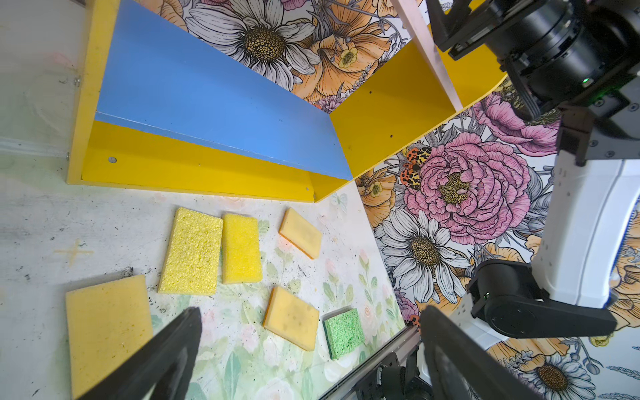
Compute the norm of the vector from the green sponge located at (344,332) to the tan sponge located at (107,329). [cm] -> 42.3 centimetres
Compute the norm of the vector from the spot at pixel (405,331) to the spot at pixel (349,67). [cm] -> 81.5 centimetres
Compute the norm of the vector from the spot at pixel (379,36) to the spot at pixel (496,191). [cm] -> 56.3 centimetres
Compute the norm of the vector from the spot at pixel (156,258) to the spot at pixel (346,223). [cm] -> 53.8 centimetres
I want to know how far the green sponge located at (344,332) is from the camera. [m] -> 0.506 metres
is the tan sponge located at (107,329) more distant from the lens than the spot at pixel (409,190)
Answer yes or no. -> no
